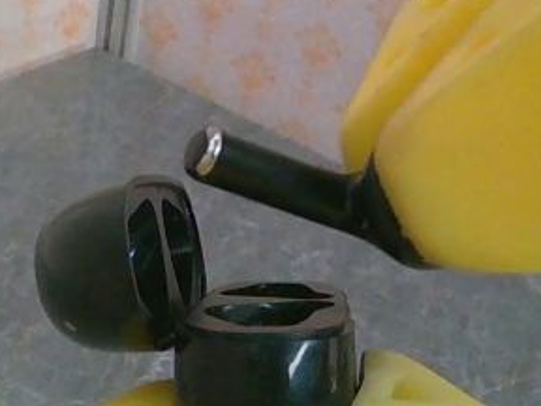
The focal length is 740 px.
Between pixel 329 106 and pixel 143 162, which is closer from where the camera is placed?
pixel 143 162

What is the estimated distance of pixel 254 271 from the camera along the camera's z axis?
625mm

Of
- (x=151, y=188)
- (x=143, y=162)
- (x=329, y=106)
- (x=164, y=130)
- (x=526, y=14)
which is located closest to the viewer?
(x=526, y=14)

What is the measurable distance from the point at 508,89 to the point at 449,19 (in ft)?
0.082

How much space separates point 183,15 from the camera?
2.906 feet

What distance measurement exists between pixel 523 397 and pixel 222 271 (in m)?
0.251

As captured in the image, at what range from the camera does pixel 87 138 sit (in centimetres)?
73.5

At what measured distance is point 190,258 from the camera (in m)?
0.096

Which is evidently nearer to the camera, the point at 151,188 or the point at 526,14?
the point at 526,14

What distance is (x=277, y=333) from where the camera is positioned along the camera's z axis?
77 millimetres

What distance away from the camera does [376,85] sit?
8.6 cm

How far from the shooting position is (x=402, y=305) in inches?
24.97

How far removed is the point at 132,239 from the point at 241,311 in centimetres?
1.6

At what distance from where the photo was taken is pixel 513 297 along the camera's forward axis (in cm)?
67.7

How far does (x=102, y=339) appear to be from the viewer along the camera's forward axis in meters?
0.082

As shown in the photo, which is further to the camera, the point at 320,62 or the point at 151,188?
the point at 320,62

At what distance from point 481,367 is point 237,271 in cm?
20.7

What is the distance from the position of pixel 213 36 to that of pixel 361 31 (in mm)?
192

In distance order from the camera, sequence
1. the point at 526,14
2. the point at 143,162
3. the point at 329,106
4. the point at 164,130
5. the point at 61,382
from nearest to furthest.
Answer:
1. the point at 526,14
2. the point at 61,382
3. the point at 143,162
4. the point at 164,130
5. the point at 329,106

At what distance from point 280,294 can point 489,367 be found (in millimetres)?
541

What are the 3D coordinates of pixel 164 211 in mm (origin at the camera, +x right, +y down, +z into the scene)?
(-13, 1, 94)

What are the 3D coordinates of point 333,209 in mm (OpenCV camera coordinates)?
(7, 1, 81)

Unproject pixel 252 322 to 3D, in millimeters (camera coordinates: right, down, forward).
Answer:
(-2, 14, 88)
